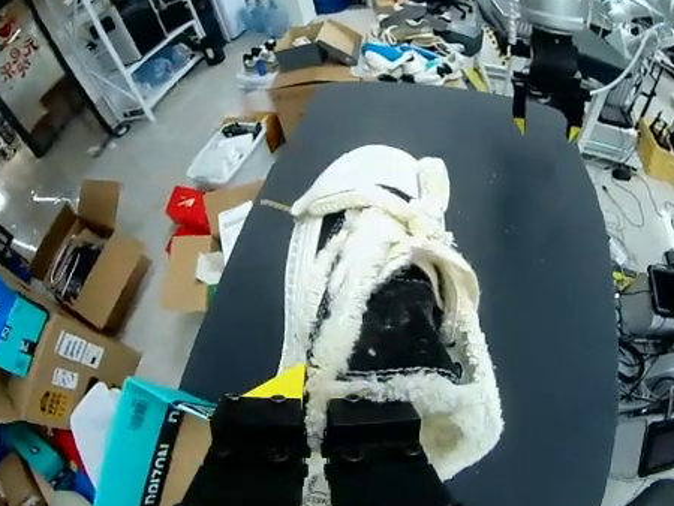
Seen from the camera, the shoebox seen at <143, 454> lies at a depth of 302 mm.
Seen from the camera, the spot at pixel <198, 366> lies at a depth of 449 mm.
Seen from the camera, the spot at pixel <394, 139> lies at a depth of 630 mm.
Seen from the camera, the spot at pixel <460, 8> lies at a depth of 2671 mm.
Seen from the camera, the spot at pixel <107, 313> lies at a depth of 1094 mm.
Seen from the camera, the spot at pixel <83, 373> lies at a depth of 927 mm.
